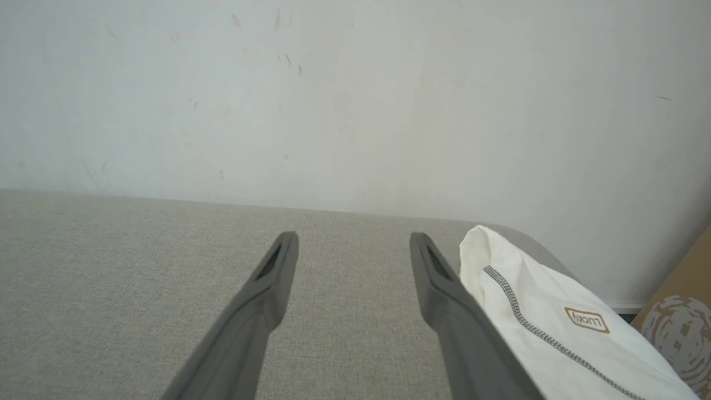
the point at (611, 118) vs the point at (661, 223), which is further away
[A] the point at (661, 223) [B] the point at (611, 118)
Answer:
A
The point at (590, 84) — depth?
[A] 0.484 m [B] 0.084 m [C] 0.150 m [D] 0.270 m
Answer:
A
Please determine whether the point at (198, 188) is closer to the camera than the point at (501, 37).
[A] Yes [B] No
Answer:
B
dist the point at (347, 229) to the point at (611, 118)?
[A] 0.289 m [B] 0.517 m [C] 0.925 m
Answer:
B
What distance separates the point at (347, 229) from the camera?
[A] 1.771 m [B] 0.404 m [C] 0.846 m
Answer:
B
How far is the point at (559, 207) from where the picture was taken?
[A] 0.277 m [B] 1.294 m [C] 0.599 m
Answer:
C
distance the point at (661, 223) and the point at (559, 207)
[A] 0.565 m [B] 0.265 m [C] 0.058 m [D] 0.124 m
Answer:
B
